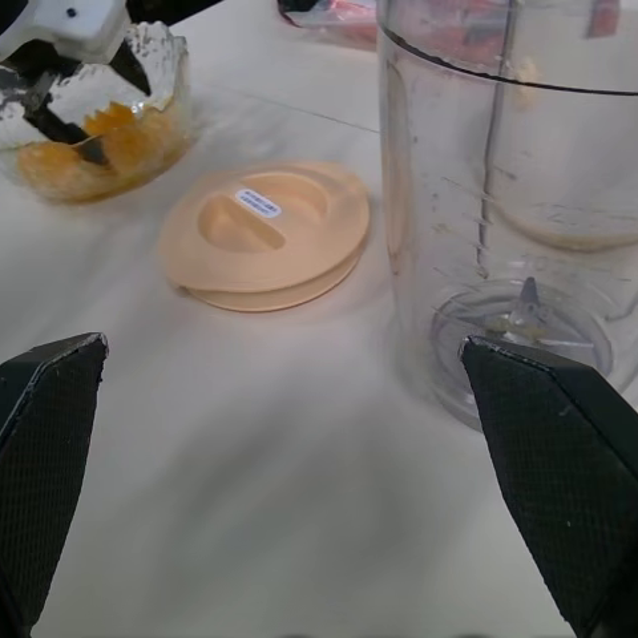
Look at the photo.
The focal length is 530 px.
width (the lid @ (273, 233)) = 12.7 centimetres
